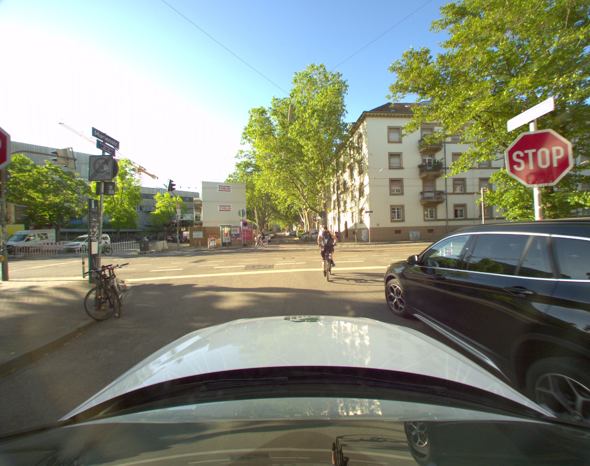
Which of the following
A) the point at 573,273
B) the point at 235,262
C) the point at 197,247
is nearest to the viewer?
the point at 573,273

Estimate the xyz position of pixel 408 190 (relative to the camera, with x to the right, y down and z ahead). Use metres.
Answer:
(13.22, -4.92, 26.70)

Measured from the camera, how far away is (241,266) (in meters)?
10.7

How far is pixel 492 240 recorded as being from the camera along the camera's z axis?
2.27 metres

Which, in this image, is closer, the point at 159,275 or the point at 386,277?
the point at 386,277

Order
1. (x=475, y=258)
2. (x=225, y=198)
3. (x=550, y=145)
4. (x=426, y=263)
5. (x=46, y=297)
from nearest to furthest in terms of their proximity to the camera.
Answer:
(x=475, y=258) → (x=426, y=263) → (x=550, y=145) → (x=46, y=297) → (x=225, y=198)

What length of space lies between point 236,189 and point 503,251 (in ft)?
108

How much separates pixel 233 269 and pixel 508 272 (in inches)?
359

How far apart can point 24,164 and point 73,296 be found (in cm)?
417

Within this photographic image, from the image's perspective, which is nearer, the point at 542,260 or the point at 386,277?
the point at 542,260

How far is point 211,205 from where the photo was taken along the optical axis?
31.0 m

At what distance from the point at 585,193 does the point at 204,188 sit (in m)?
32.9

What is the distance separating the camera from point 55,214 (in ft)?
89.2

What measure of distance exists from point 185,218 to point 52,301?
68075 millimetres

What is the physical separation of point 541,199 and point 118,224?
5192 cm

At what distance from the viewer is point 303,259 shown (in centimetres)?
1256

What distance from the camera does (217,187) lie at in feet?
103

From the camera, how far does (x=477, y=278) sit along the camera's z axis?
224cm

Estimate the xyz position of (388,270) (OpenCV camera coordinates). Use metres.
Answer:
(1.71, 0.74, 4.24)

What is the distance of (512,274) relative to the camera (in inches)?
78.6

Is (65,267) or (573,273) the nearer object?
(573,273)

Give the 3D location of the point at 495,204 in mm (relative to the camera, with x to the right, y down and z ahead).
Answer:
(9793, -1331, 11007)

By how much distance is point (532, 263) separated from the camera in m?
1.84
